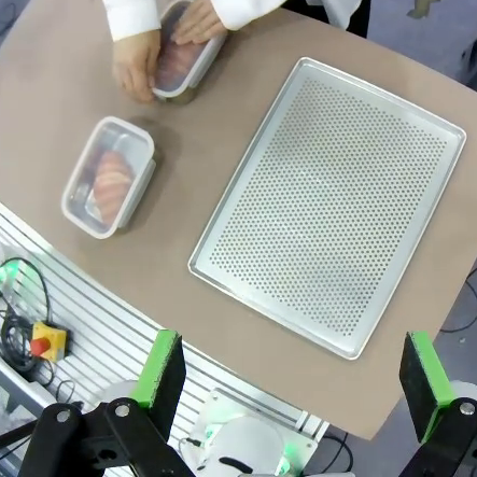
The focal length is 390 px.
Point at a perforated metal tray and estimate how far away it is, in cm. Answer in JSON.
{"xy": [319, 221], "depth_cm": 60.9}
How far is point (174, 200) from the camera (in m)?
0.642
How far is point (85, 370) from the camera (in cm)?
78.7
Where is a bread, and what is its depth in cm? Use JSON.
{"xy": [113, 181], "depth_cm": 61.6}
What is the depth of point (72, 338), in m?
0.795
